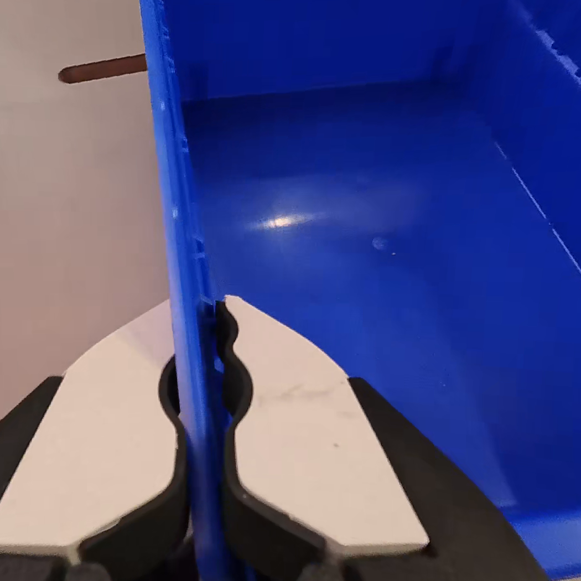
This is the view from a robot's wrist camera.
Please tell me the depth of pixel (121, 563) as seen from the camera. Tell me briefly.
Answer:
From the lens, pixel (121, 563) is about 6.1 centimeters away.
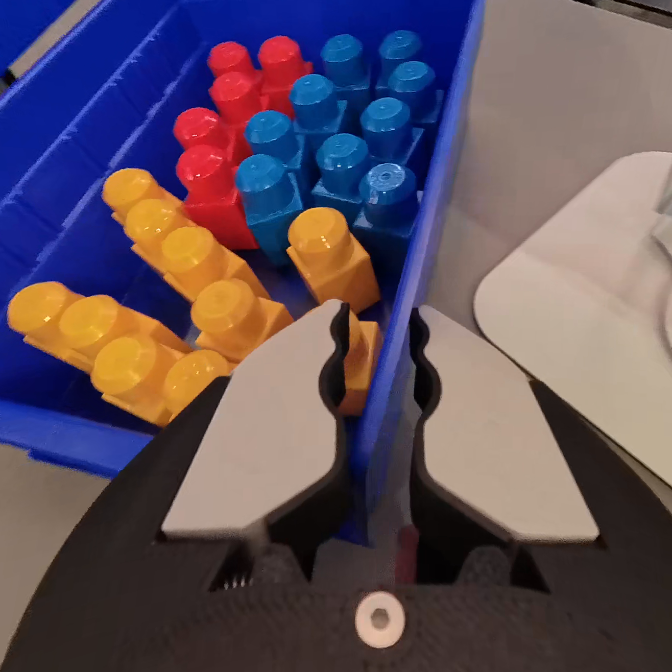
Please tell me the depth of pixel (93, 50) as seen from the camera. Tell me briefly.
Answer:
From the lens, pixel (93, 50) is about 22.8 centimeters away.
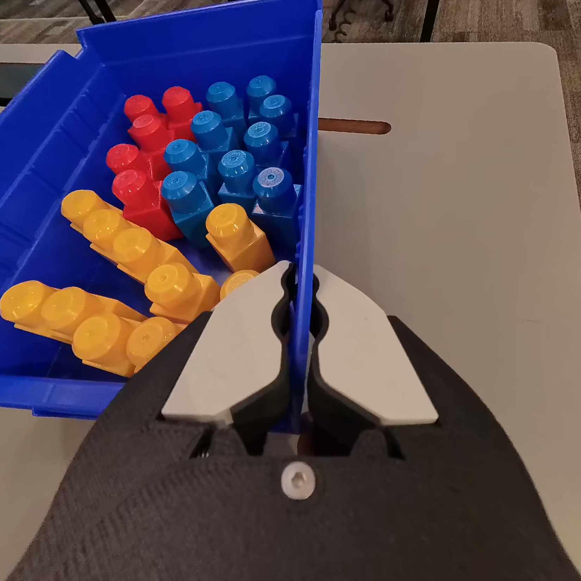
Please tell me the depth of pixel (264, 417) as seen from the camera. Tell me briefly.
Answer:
From the lens, pixel (264, 417) is about 7.3 centimeters away.
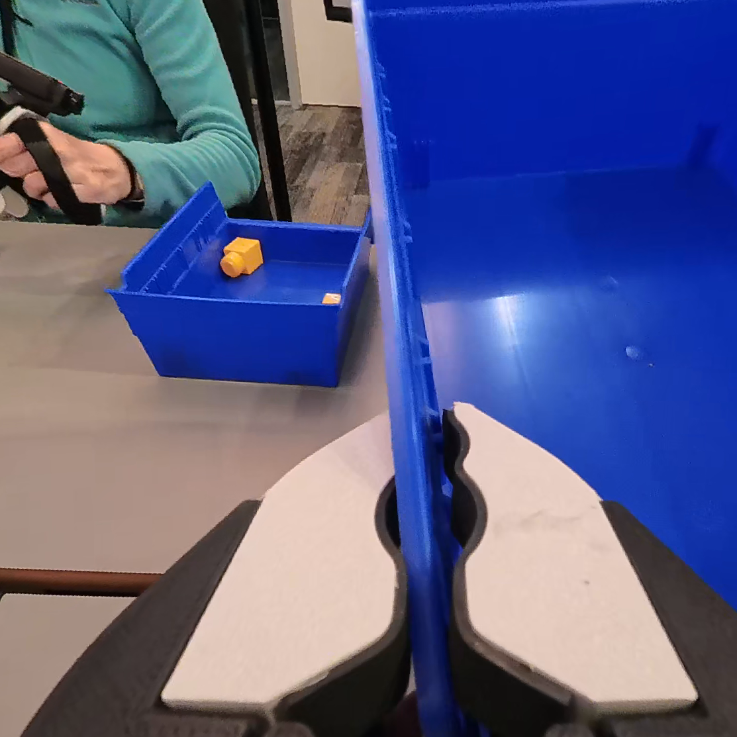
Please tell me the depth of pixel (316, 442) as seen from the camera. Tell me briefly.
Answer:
From the lens, pixel (316, 442) is about 50.5 centimeters away.
